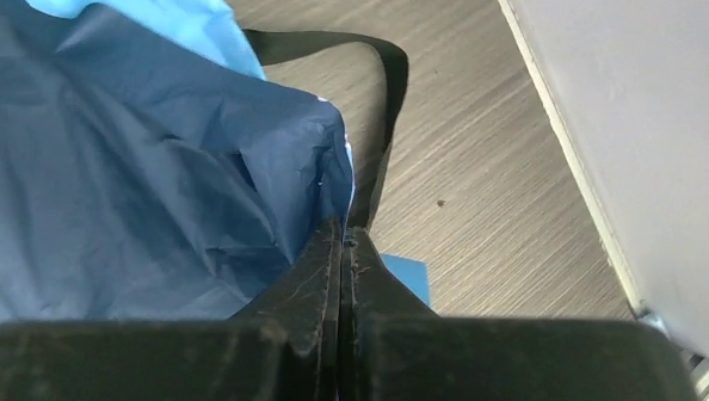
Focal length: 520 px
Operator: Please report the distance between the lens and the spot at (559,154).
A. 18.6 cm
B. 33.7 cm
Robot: B
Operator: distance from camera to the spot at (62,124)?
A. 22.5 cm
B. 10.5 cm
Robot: A
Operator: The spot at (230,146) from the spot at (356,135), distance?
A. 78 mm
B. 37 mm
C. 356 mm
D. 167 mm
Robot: A
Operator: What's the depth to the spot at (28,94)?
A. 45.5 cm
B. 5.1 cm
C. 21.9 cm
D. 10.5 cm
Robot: C
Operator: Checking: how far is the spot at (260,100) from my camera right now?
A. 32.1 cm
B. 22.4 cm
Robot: B
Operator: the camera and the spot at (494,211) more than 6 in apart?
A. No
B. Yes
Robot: B
